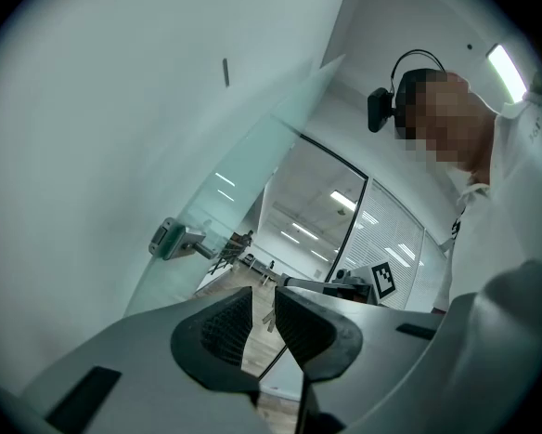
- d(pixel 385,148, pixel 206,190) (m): 2.16
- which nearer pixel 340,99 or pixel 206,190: pixel 206,190
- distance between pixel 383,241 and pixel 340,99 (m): 1.89
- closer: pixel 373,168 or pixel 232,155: pixel 232,155
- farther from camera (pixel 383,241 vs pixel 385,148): pixel 385,148
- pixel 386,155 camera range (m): 1.41
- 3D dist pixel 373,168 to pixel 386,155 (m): 0.39
